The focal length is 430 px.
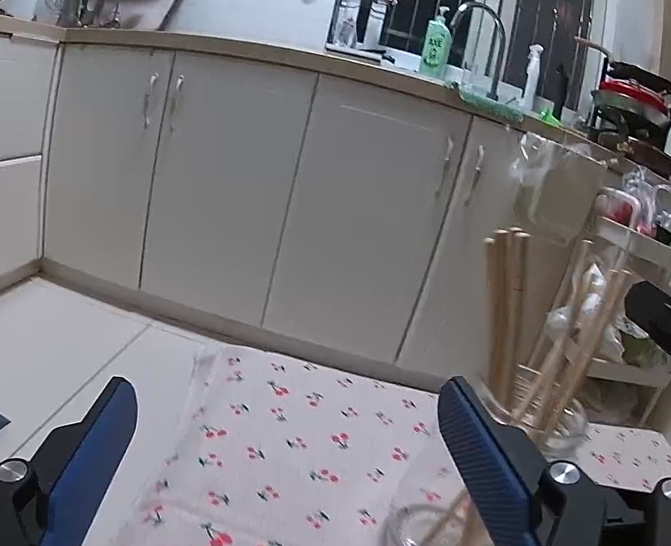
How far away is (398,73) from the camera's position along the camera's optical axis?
0.920 meters

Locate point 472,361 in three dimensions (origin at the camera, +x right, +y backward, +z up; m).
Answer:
(0.374, -1.120, -0.236)

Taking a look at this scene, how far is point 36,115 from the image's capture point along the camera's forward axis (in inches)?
36.86

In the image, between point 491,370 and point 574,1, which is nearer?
point 491,370

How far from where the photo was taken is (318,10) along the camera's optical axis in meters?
1.367

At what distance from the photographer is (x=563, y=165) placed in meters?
0.822

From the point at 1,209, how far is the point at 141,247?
42.4cm

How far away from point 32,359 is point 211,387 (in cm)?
80.5

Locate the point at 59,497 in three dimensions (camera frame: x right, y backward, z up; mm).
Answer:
(-51, -62, -43)

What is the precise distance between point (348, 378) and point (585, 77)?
1.734 meters

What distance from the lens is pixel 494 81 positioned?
1.290 m

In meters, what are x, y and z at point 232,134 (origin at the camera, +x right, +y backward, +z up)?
(-0.243, -0.991, 0.336)

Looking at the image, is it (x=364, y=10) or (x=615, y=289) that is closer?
(x=615, y=289)

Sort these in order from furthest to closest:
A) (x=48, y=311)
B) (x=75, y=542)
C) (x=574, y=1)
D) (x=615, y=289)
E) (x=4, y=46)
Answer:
(x=574, y=1) > (x=48, y=311) > (x=4, y=46) > (x=615, y=289) > (x=75, y=542)

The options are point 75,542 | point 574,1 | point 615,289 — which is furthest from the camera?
point 574,1

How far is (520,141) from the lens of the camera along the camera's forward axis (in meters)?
0.923

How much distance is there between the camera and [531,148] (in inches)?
34.84

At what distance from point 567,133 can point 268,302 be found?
34.67 inches

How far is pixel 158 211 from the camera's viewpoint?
1.068 m

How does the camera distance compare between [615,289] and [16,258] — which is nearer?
[615,289]

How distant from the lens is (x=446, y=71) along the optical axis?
1.455 metres

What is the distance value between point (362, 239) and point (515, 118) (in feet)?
1.568

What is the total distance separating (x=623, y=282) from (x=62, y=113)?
51.19 inches
